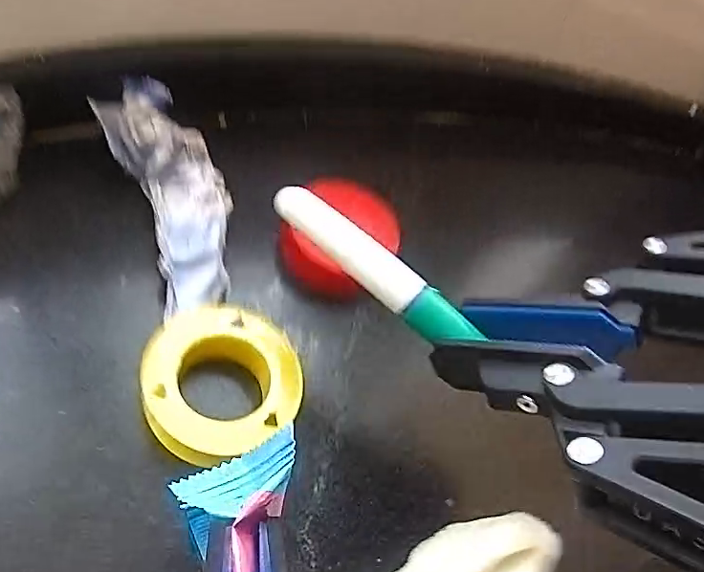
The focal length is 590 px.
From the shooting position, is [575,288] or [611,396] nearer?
[611,396]

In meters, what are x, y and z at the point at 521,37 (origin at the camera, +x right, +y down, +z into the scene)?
(0.109, -0.154, 0.331)

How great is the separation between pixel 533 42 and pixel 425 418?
0.25 metres

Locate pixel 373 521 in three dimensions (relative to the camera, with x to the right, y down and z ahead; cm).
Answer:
(1.0, 8.5, 20.3)

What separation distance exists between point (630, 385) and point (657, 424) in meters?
0.01

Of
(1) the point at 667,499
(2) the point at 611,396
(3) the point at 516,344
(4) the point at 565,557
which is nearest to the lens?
(1) the point at 667,499

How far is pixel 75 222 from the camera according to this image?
9.19 inches

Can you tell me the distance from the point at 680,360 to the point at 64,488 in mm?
326

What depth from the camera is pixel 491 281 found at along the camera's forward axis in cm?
28.6

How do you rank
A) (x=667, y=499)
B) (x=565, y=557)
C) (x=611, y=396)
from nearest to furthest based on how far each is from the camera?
(x=667, y=499)
(x=611, y=396)
(x=565, y=557)

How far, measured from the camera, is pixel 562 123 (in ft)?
1.27

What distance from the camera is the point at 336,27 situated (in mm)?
290

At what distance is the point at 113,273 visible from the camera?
0.740 feet

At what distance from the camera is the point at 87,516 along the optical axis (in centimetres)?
17.2

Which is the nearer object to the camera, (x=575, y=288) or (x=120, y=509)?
(x=120, y=509)

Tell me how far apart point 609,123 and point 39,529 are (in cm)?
43.5

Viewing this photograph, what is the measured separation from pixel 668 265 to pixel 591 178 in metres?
0.23

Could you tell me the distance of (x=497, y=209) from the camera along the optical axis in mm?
317

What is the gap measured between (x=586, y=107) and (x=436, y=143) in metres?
0.14

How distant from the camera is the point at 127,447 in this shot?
7.48 inches

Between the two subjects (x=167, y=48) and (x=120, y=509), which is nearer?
(x=120, y=509)

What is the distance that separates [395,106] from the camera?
1.091 feet

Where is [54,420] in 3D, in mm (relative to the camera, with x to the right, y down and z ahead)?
(-105, 46, 186)
